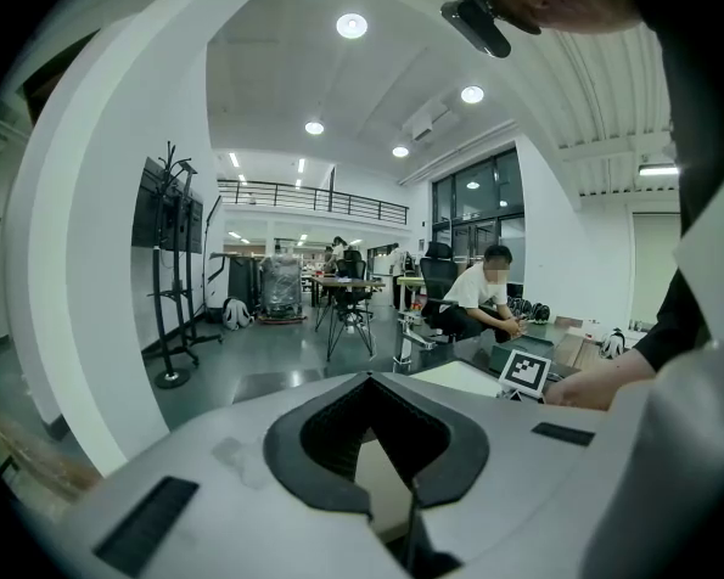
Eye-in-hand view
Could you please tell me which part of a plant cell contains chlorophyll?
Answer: The chloroplast
I want the one farther from the camera, the spot at pixel <240, 237> or the person at <486, 299>. Tell me briefly.
Answer: The spot at pixel <240, 237> is farther.
Along the viewing direction, how far away is the spot at pixel <438, 218> in centimeters? Tell me briefly.
Answer: Roughly 625 centimetres.
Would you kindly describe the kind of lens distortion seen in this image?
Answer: Strong, curved fisheye distortion
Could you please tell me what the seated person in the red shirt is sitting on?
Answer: The seated person's shirt is actually white, and they are sitting on a dark office chair.
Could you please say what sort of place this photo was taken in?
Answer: It was taken in an indoor office or workshop space with a high ceiling and an upper level with a railing.
